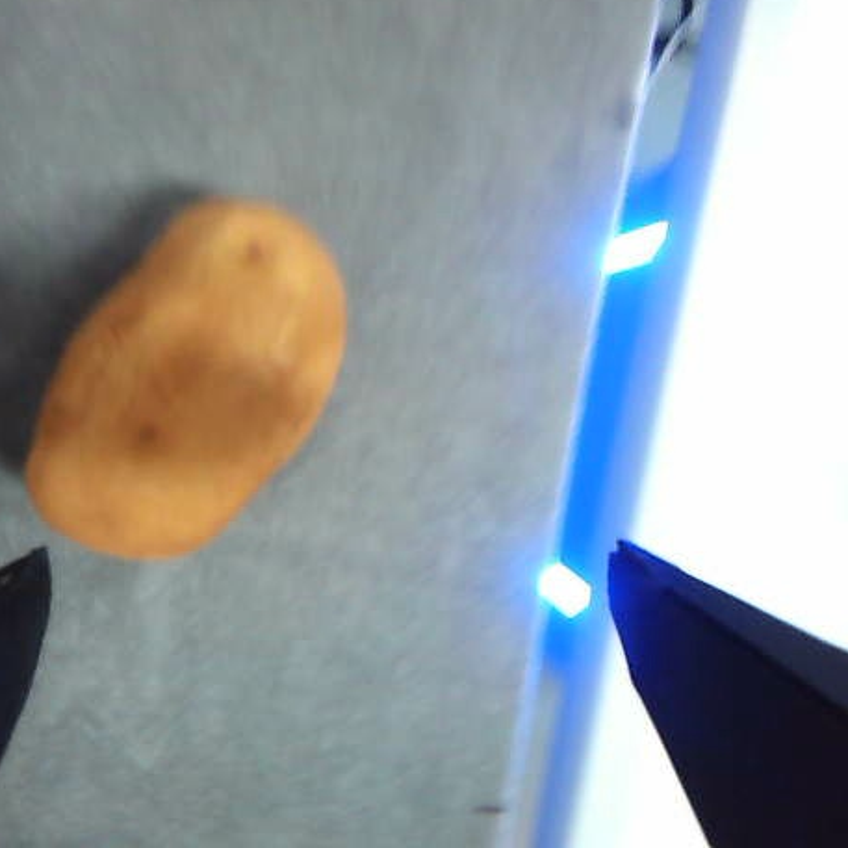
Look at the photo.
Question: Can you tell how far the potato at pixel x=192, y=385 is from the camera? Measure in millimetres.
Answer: 196 mm

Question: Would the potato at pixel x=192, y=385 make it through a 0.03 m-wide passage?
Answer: No

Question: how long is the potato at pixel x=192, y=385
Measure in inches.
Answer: 3.8 in

